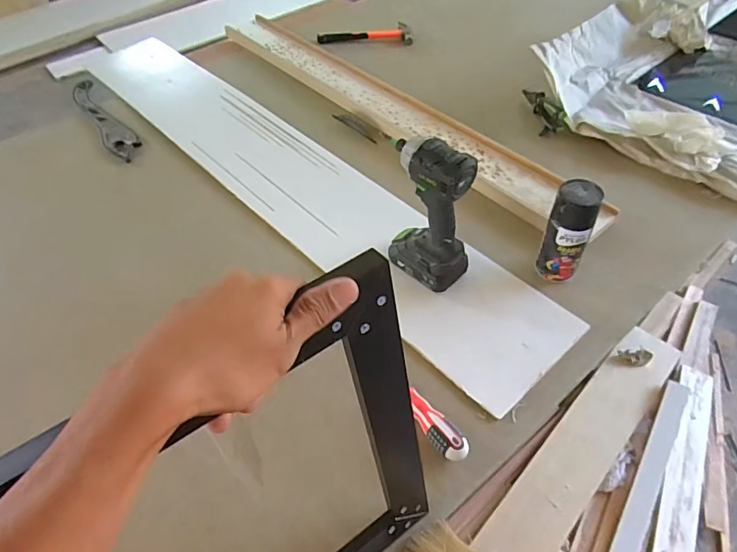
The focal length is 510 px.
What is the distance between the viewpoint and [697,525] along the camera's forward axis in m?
1.236

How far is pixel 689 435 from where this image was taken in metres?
1.354

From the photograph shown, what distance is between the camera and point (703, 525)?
1.252 metres

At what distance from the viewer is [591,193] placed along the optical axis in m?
0.706

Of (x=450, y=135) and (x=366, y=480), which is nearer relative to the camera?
(x=366, y=480)

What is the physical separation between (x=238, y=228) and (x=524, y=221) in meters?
0.510

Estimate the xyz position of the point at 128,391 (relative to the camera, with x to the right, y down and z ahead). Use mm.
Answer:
(-117, 56, 247)

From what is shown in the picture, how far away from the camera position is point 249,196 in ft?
3.152

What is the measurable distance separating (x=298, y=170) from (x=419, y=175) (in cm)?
39.5

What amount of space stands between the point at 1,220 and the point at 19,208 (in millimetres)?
38

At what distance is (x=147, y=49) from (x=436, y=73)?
0.763 metres

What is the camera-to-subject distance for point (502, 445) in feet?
2.094

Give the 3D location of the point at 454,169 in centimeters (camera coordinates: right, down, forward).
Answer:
(11.1, -13.7, 65.1)

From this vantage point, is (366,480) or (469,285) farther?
(469,285)

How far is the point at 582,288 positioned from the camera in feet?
2.603

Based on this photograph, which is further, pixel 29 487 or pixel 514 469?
pixel 514 469

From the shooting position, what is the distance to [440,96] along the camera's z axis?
1.217 m

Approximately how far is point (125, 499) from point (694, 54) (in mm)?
1481

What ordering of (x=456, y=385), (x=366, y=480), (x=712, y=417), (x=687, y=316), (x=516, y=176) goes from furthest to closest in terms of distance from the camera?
(x=687, y=316) > (x=712, y=417) > (x=516, y=176) > (x=456, y=385) > (x=366, y=480)

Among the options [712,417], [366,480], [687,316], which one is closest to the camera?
[366,480]

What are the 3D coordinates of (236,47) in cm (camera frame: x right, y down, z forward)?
(-33.9, -58.6, 129.7)

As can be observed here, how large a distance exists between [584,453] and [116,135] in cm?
136.5

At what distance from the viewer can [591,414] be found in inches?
54.52
